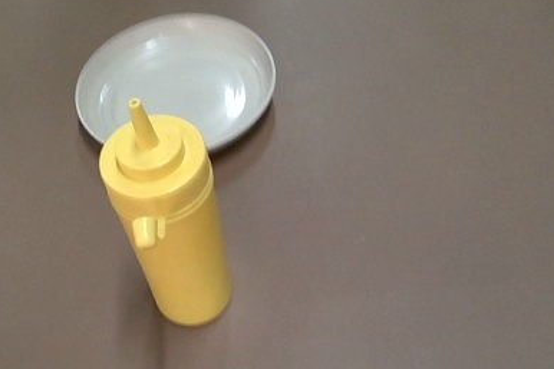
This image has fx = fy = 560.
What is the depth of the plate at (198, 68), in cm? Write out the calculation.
Real span ≈ 19.5 cm
Edge pixels: (81, 73), (273, 88)
Apparent span = √((273 - 81)² + (88 - 73)²) = 193 px
Distance from the camera = focal length · real span / apparent span = 560 · 19.5 / 193 = 56.6 cm
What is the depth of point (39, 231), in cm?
49.9
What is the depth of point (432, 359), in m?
0.40
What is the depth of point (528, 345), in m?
0.39
